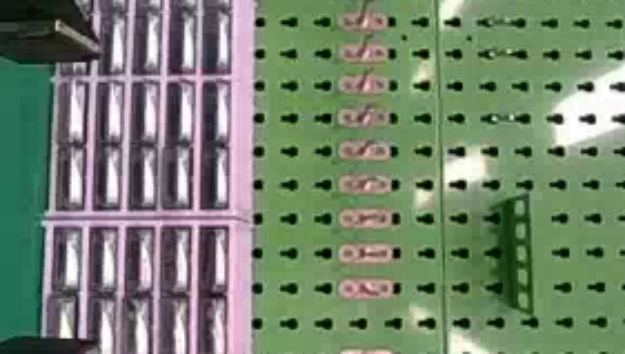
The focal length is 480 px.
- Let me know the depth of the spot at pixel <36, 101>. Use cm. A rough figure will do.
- 55 centimetres
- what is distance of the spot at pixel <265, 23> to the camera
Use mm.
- 762 millimetres
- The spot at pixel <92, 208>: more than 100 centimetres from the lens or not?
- no
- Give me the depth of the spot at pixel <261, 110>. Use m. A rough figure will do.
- 0.72 metres
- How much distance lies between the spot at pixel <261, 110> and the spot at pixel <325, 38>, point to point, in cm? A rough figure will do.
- 15 centimetres
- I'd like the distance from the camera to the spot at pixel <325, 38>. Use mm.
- 736 millimetres
